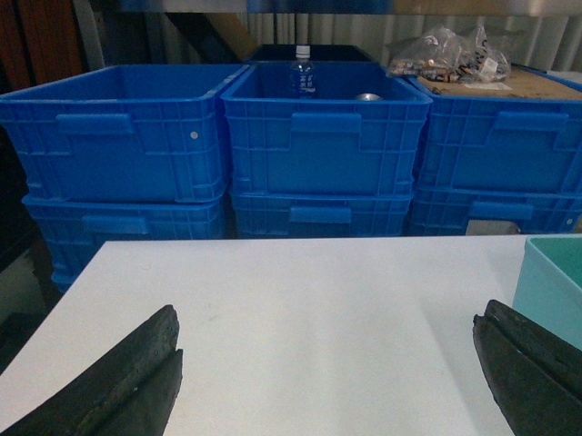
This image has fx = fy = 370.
Find the distance between the bare white worktop near (x=300, y=308) and the spot at pixel (x=30, y=173). That's roughly 46.3 centimeters.
I'd like to know the distance between the spot at pixel (x=460, y=62) and the spot at pixel (x=271, y=184). Best guess: 49.3 centimeters.
Which sits further from the lens, the spot at pixel (x=536, y=170) or the bare white worktop near (x=300, y=308)? The farther one is the spot at pixel (x=536, y=170).
From this vantage point, how far off is the spot at pixel (x=542, y=252)? Maybe 40.8 centimeters.
Tell me the distance between the spot at pixel (x=125, y=287) and the spot at pixel (x=536, y=170). It comes to 67.6 centimeters.
Quick check: how far is the spot at pixel (x=542, y=252) from the spot at pixel (x=304, y=158)? Approximately 34.5 centimeters.
Tell me the distance from the viewpoint to the spot at pixel (x=460, y=62). About 76.1 centimeters from the camera.
Identify the one closer to the camera: the spot at pixel (x=125, y=287) or the spot at pixel (x=271, y=184). Closer: the spot at pixel (x=125, y=287)
